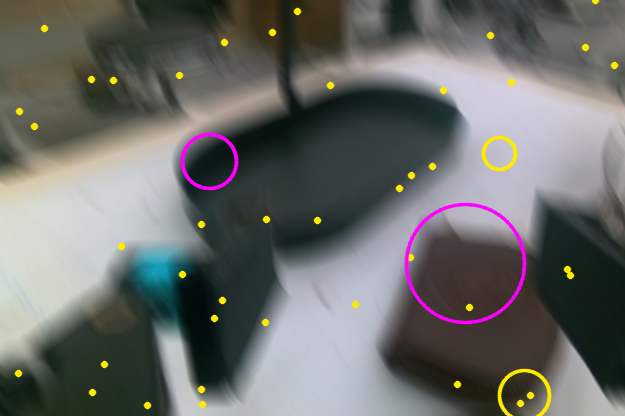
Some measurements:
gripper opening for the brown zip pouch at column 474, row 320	0.083 m
